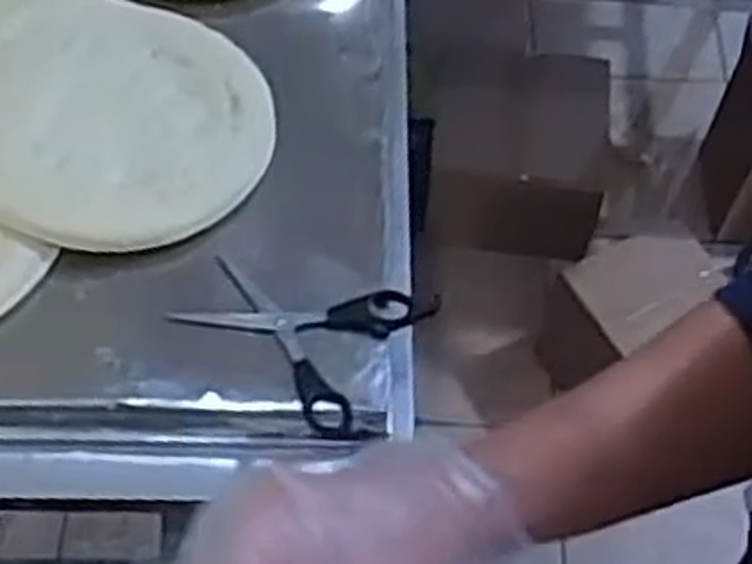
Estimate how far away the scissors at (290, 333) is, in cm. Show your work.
Edges: (172, 314), (355, 434)
Actual size across the line of sight ≈ 12.6 cm
Size in pixels = √((355 - 172)² + (434 - 314)²) = 219 px
Focal length ≈ 1170 px
Depth = focal length · actual size / size in pixels = 1170 · 12.6 / 219 = 67.3 cm
